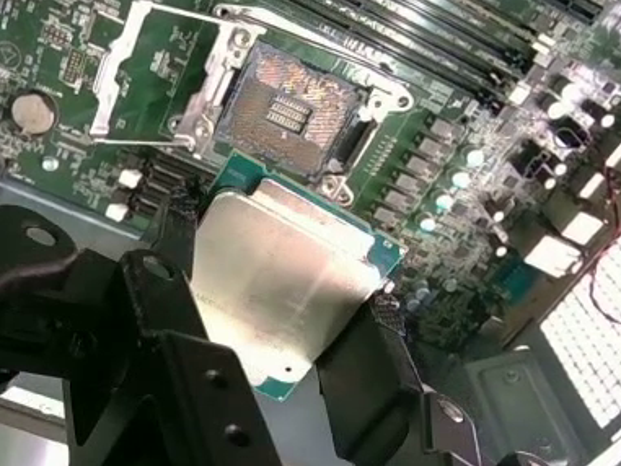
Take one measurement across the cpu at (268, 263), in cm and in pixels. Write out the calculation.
Real size ≈ 4.1 cm
Edge pixels: (208, 209), (341, 329)
Size in the image = sqrt((341 - 208)^2 + (329 - 209)^2) = 179 px
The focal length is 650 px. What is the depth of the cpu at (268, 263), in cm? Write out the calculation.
Distance = focal length * real size / size in the image = 650 * 4.1 / 179 = 14.9 cm
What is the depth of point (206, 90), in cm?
29.8
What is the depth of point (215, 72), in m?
0.29
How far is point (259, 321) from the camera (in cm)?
14.9
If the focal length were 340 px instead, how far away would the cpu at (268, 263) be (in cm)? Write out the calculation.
Distance = focal length * real size / size in the image = 340 * 4.1 / 179 = 7.8 cm
